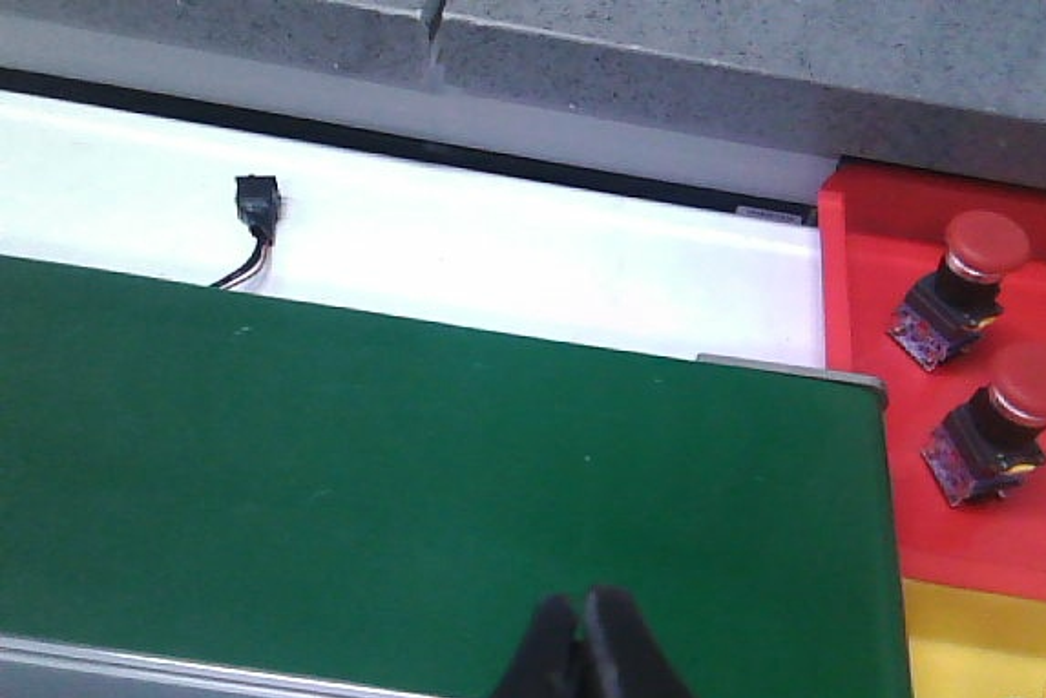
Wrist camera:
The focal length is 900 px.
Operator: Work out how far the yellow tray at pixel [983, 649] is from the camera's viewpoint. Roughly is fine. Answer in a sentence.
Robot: Seen from the camera, the yellow tray at pixel [983, 649] lies at a depth of 373 mm.
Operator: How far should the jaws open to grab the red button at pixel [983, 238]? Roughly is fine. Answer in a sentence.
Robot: Measured across, the red button at pixel [983, 238] comes to 36 mm.
